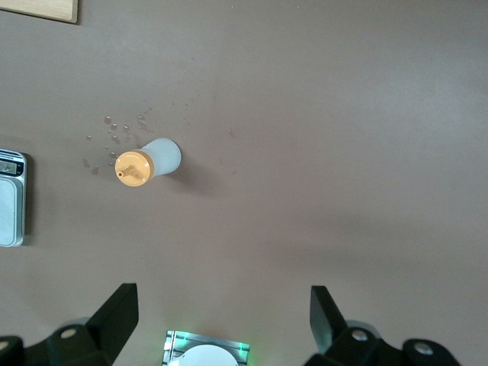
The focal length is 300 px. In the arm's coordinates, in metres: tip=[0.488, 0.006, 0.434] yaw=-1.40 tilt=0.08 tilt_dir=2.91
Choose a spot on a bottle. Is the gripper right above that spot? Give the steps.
Bottle: pixel (160, 158)
Going straight down, the gripper lands at: (245, 172)
Gap right in the image ~ -0.136 m
Gap up in the image ~ 0.041 m
Image right, in the arm's axes = (cos(yaw), sin(yaw)) = (cos(-1.40), sin(-1.40)) = (0.170, -0.985)
Image up, in the arm's axes = (-sin(yaw), cos(yaw)) = (0.985, 0.170)
Move = gap right * image right + gap up * image up = -0.136 * (0.170, -0.985) + 0.041 * (0.985, 0.170) = (0.017, 0.141) m
Target = tip + move = (0.488, 0.006) + (0.017, 0.141) = (0.505, 0.147) m
Length of the move = sqrt(0.017**2 + 0.141**2) = 0.142 m
Lined up (within 0.02 m)? 0.142 >= 0.02, so no
